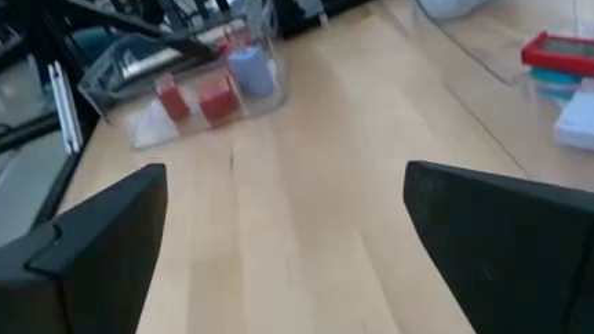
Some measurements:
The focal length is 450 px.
Is the gripper currently to the right of the red clock, so that it must move left? Reply YES or NO.
NO
how far do I still have to push forward to be even with the red clock
Roughly 10.0 in ahead of the tips.
